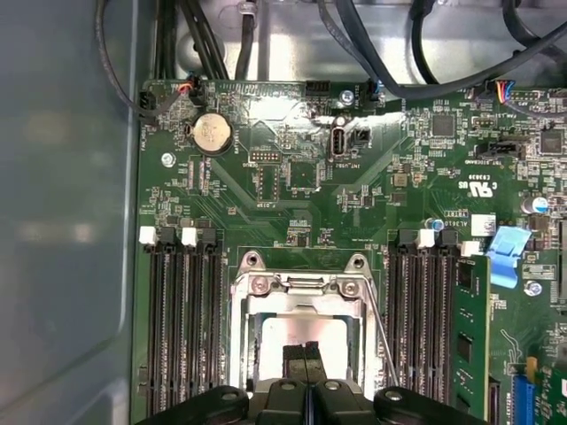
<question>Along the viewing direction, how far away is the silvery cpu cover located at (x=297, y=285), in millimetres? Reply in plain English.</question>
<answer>The distance between the lens and the silvery cpu cover located at (x=297, y=285) is 179 millimetres.</answer>
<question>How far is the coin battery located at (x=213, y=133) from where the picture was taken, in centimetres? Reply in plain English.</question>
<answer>Looking through the camera, the coin battery located at (x=213, y=133) is about 18.2 centimetres away.</answer>
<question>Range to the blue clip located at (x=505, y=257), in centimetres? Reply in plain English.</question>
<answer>From the viewpoint of this photo, the blue clip located at (x=505, y=257) is 18.1 centimetres away.</answer>
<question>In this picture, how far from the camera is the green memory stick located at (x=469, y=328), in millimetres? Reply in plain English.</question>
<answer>Measured from the camera, the green memory stick located at (x=469, y=328) is 163 millimetres away.</answer>
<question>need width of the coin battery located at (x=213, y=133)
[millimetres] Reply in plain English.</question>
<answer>A grasp on the coin battery located at (x=213, y=133) requires a jaw opening of about 20 millimetres.</answer>
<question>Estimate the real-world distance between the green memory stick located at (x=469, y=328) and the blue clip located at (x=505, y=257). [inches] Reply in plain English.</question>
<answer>The real-world distance between the green memory stick located at (x=469, y=328) and the blue clip located at (x=505, y=257) is approximately 1.8 inches.</answer>
